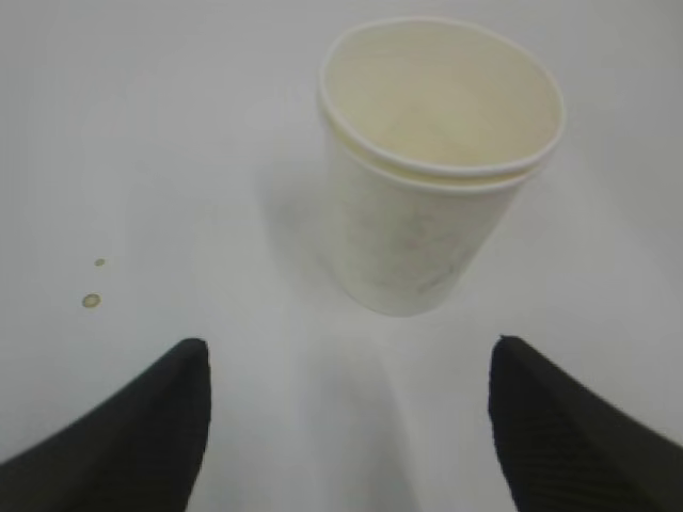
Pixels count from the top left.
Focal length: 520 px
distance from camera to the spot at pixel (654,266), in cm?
22.8

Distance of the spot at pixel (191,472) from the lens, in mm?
107

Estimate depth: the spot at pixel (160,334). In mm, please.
190

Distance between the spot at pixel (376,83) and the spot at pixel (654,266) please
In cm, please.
14.6

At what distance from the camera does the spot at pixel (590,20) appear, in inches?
14.1

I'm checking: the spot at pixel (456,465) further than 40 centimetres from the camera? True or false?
false

